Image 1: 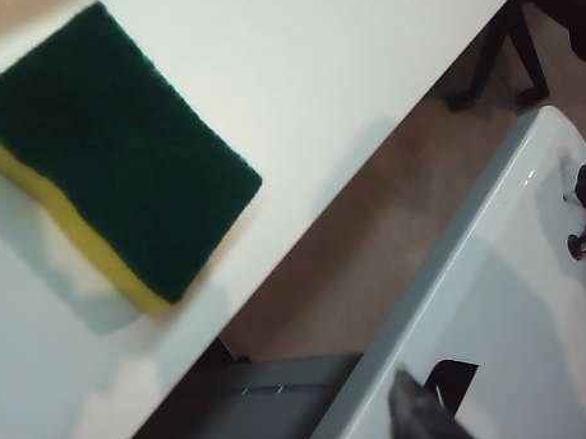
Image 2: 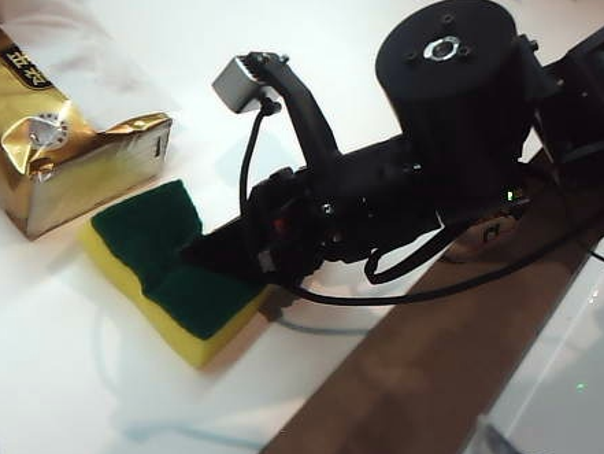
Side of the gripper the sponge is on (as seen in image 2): left
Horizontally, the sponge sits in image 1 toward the left.
